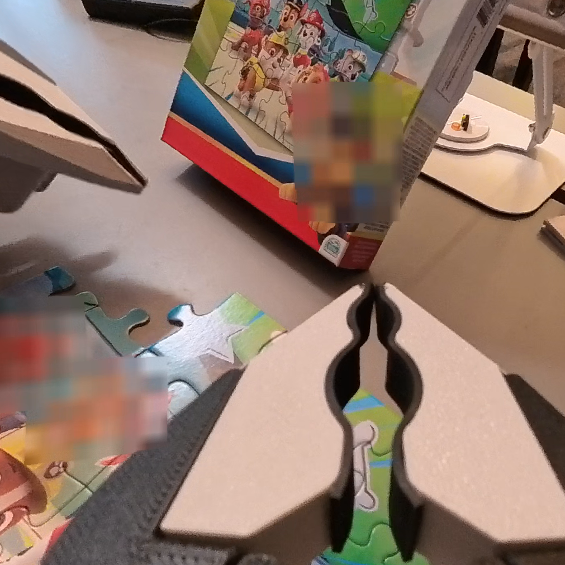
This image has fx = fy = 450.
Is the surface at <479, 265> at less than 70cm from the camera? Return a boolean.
True

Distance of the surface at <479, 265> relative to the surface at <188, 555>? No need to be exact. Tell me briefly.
Just about 28cm.

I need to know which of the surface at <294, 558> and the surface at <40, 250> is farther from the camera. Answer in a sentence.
The surface at <40, 250> is more distant.

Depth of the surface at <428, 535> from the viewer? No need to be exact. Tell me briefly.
Depth: 6cm.

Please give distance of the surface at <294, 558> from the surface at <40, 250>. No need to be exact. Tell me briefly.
About 29cm apart.

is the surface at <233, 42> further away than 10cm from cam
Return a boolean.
True

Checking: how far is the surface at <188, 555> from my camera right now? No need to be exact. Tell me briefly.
Approximately 6cm.

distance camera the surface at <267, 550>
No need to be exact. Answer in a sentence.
That's 6cm.

